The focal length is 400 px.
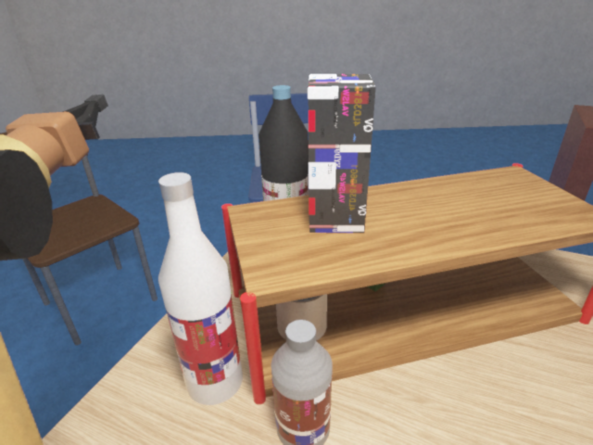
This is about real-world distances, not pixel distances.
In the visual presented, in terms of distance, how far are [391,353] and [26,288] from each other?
220.3 cm

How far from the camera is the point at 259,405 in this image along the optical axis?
1.680 ft

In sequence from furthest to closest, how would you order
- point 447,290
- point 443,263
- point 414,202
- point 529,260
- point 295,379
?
point 529,260
point 447,290
point 414,202
point 443,263
point 295,379

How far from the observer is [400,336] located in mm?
582

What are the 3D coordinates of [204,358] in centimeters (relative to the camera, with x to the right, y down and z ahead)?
(-10.8, 15.9, 46.9)

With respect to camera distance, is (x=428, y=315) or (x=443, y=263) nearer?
(x=443, y=263)

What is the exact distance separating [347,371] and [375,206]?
0.772ft

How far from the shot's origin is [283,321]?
0.565 m

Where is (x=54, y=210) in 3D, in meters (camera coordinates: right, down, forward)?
(-1.134, -0.054, 1.873)

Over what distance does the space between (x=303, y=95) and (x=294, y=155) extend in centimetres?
149.6

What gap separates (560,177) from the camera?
7.824 ft

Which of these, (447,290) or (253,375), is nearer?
(253,375)

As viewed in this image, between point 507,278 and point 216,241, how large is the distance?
1957 mm

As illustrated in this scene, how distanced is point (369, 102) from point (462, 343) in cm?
36.8

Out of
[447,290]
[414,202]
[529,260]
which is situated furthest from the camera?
[529,260]

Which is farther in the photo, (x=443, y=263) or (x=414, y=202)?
(x=414, y=202)

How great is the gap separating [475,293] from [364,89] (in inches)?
16.06

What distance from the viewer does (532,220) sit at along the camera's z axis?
55.0cm

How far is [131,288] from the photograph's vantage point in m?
2.089

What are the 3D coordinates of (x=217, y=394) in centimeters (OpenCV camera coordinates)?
(-10.0, 21.7, 50.6)

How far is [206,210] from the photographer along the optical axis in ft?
9.113

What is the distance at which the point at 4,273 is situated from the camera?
222.9 cm

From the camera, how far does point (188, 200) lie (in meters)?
0.394
